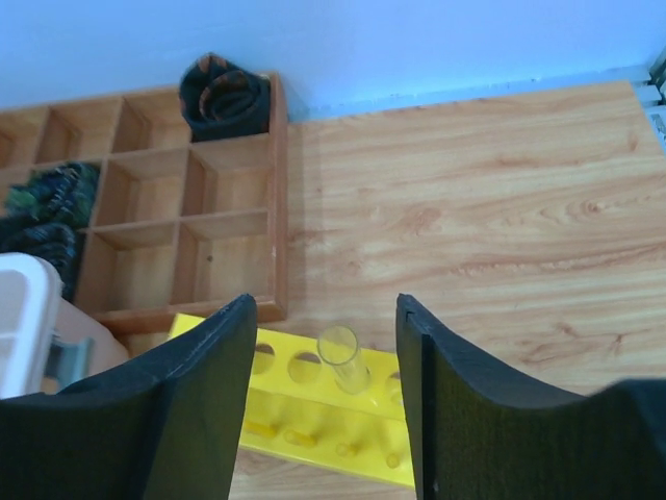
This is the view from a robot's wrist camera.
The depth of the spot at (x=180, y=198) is 0.42 m.
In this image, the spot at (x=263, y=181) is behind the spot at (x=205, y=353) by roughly 0.37 m.
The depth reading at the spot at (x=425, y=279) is 0.40 m.
